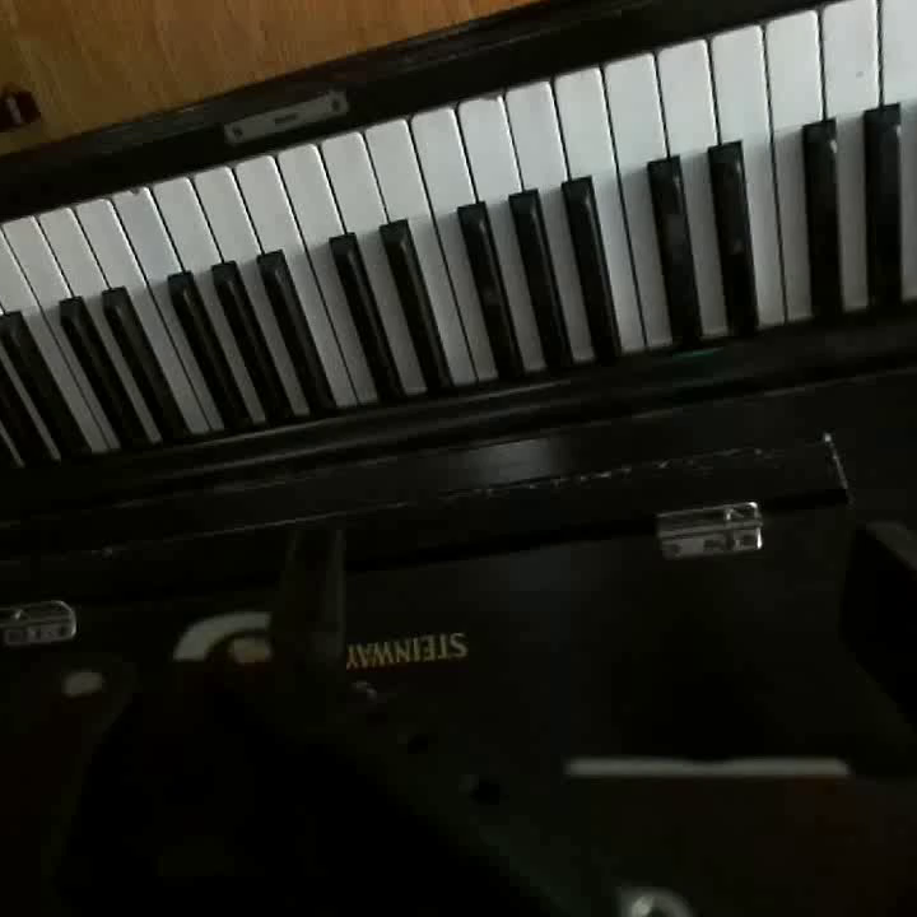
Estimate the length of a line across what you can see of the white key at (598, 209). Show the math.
True size ≈ 13.8 cm
Edges: (576, 71), (621, 345)
Size in pixels = √((621 − 576)² + (345 − 71)²) = 278 px
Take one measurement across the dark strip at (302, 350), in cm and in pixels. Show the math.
True size ≈ 9.7 cm
Edges: (267, 252), (324, 413)
Size in pixels = √((324 − 267)² + (413 − 252)²) = 171 px
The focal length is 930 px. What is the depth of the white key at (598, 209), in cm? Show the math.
Distance = focal length × true size / size in pixels = 930 × 13.8 / 278 = 46.2 cm
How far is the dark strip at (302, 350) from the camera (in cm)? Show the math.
Distance = focal length × true size / size in pixels = 930 × 9.7 / 171 = 52.8 cm
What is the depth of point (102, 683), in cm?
10.8
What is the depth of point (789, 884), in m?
0.082
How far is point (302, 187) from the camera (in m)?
0.478
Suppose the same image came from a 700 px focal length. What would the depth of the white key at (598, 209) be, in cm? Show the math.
Distance = focal length × true size / size in pixels = 700 × 13.8 / 278 = 34.7 cm
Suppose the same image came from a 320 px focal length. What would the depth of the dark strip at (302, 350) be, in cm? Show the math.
Distance = focal length × true size / size in pixels = 320 × 9.7 / 171 = 18.2 cm
